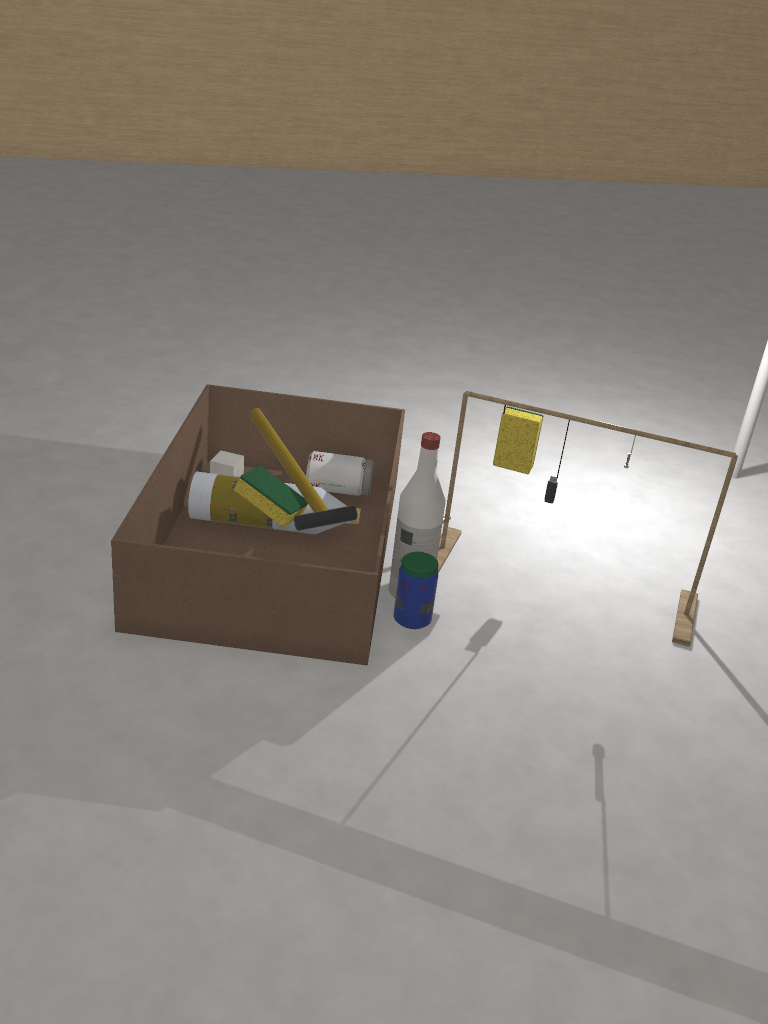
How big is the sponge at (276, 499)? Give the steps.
Actual size ≈ 12.2 cm
Edge pixels: (242, 474), (296, 514)
Size in pixels = sqrt((296 - 242)^2 + (514 - 474)^2) = 67 px
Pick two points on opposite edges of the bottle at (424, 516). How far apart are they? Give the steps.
Actual size ≈ 7.2 cm
Edge pixels: (398, 512), (442, 519)
Size in pixels = sqrt((442 - 398)^2 + (519 - 512)^2) = 45 px
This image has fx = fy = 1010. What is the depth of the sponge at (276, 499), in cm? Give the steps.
Depth = focal length * actual size / size in pixels = 1010 * 12.2 / 67 = 183.9 cm
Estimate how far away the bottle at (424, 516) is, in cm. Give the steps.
Depth = focal length * actual size / size in pixels = 1010 * 7.2 / 45 = 161.6 cm
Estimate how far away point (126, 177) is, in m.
4.107
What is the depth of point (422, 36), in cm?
441.3
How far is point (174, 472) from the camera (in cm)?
181.8
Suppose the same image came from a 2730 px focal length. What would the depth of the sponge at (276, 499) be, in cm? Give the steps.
Depth = focal length * actual size / size in pixels = 2730 * 12.2 / 67 = 497.1 cm
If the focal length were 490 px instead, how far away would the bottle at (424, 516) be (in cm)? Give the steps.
Depth = focal length * actual size / size in pixels = 490 * 7.2 / 45 = 78.4 cm
